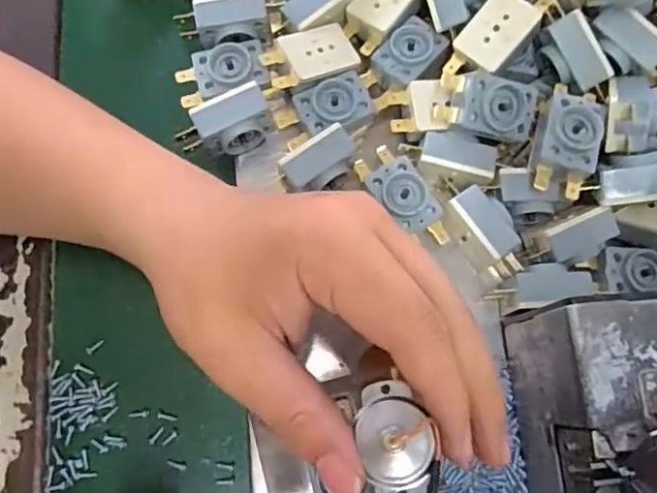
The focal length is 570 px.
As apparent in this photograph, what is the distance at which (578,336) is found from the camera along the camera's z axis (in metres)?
0.20

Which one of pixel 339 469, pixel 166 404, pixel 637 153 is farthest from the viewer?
pixel 166 404

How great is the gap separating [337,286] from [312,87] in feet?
0.51

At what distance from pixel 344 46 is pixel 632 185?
0.516 ft

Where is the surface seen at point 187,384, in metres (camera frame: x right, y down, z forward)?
(-0.072, 0.071, 0.292)

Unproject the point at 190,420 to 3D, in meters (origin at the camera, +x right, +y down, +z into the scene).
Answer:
(-0.070, 0.088, 0.287)

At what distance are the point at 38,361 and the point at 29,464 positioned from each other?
5.0cm

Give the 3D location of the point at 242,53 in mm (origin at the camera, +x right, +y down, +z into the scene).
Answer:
(-44, -99, 295)

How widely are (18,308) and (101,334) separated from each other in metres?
0.04

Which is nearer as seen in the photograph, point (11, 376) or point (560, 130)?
point (560, 130)

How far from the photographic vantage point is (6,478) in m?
0.28

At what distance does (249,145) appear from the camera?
29.6 cm

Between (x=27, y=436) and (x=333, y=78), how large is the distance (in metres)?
0.23

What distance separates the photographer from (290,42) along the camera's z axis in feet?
0.95

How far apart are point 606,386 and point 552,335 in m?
0.03

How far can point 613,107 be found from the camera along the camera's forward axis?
0.26 meters

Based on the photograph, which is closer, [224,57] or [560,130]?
[560,130]

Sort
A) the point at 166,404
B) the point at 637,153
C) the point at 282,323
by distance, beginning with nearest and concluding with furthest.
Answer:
the point at 282,323, the point at 637,153, the point at 166,404

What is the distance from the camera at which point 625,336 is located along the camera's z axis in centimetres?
20.4

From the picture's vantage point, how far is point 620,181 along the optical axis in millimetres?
264

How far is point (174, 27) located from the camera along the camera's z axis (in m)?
0.35

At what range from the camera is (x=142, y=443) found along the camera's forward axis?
284 millimetres

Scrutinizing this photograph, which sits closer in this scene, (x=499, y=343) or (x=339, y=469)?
(x=339, y=469)
